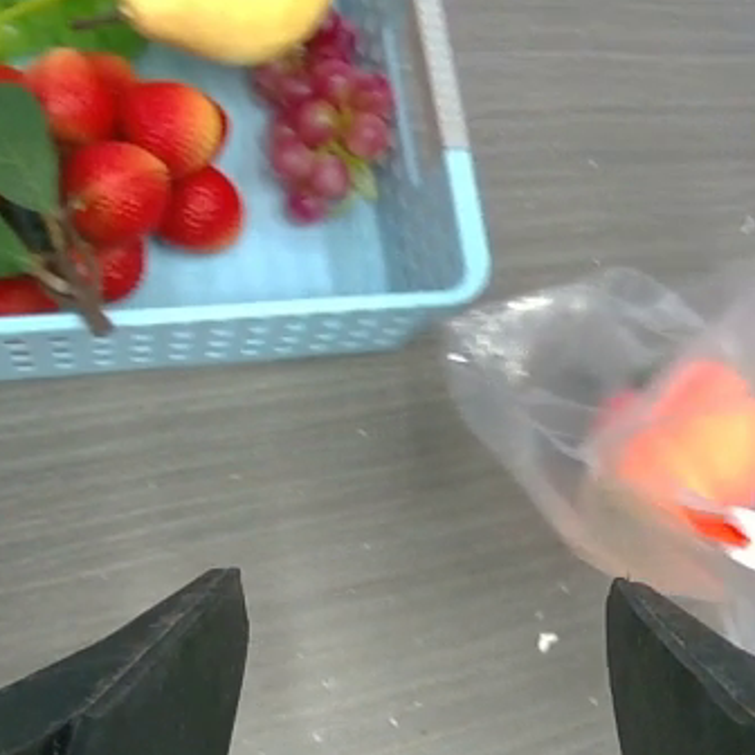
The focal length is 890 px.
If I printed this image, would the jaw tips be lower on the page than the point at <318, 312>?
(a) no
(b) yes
(b) yes
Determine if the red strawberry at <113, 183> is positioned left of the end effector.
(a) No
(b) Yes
(b) Yes
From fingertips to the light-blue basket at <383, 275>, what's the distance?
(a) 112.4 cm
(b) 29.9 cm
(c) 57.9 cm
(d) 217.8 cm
(b) 29.9 cm
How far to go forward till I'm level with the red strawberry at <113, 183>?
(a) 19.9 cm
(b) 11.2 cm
(a) 19.9 cm
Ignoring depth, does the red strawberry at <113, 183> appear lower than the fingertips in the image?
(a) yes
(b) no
(b) no
